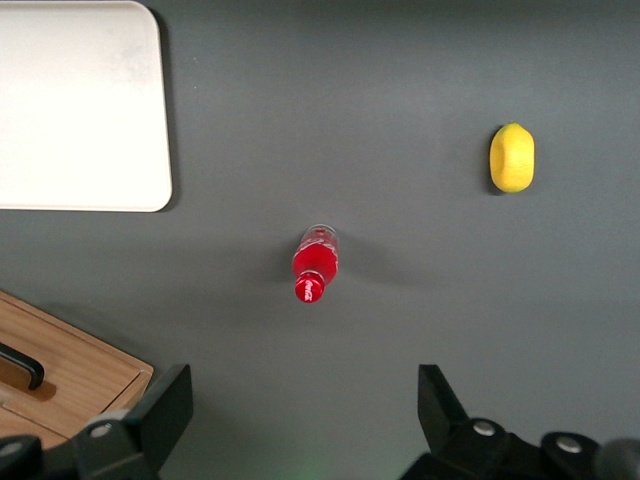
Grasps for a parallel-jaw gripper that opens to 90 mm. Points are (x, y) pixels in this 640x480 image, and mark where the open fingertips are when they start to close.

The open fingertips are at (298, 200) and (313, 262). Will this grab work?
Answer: No

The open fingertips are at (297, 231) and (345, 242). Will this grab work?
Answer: No

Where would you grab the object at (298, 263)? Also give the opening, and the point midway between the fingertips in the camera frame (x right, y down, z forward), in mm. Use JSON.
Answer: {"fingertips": [[289, 268], [336, 279]], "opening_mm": 50, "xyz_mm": [-12, 35, 399]}

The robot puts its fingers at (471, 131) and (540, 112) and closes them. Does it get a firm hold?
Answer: No

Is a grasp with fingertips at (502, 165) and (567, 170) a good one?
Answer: No

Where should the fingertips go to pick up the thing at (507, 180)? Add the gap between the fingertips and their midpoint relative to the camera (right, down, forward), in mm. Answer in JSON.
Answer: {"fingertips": [[477, 164], [540, 159]], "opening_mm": 80, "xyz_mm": [239, -102, 496]}

